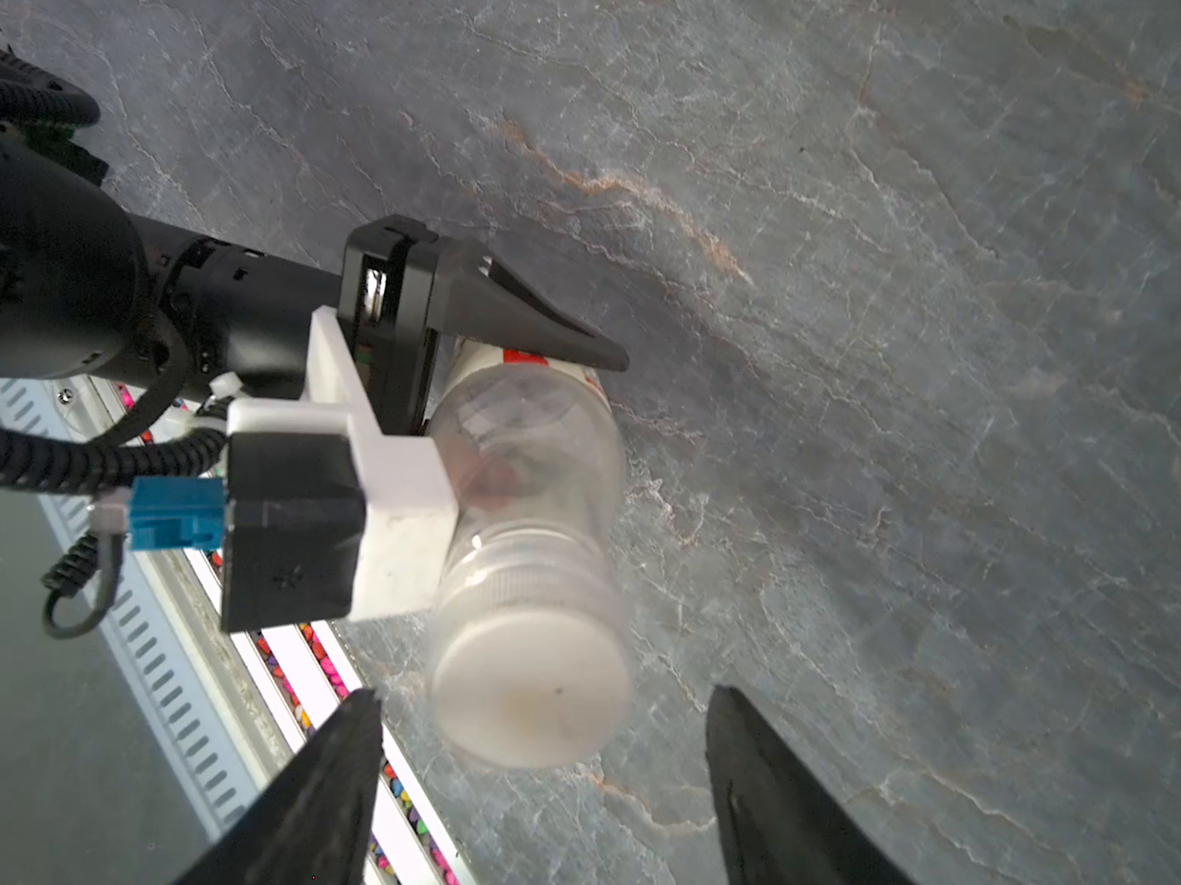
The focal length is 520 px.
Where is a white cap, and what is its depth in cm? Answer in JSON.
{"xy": [541, 596], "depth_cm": 9.3}
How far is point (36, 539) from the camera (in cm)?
34.5
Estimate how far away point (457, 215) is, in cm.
31.1
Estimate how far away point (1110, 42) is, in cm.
26.2
